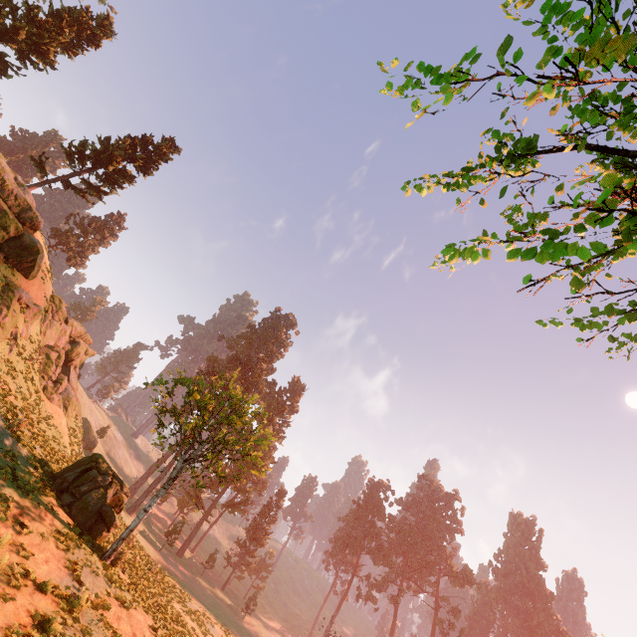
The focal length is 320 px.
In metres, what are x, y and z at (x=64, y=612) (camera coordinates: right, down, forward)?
(-7.40, 8.56, 9.27)

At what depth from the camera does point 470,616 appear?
67375 millimetres

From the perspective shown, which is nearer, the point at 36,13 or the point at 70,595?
the point at 70,595

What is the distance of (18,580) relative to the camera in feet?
29.0

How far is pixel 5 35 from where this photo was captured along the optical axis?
77.2 feet

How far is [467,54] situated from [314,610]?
104928 mm

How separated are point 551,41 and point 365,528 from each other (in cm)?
7308

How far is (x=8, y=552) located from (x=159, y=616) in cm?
997

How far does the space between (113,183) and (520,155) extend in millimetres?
34610

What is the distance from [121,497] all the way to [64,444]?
1153 centimetres

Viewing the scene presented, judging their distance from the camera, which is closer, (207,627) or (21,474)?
(21,474)

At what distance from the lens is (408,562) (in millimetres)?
60281

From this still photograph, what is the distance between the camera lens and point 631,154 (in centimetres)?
546

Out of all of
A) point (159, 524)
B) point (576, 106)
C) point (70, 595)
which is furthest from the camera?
point (159, 524)

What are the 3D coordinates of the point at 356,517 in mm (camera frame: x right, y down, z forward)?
(7279, 37718, 60500)

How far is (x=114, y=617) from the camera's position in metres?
11.5

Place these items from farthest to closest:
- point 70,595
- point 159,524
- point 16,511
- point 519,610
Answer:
point 519,610 > point 159,524 > point 16,511 > point 70,595

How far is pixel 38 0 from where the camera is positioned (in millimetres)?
37219

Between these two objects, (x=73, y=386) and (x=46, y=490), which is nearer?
(x=46, y=490)

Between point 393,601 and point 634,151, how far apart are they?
67.7 m

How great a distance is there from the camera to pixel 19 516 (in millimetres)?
11211

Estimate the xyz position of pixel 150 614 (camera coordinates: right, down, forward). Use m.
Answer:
(-7.50, 13.24, 14.24)

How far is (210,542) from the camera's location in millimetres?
69750
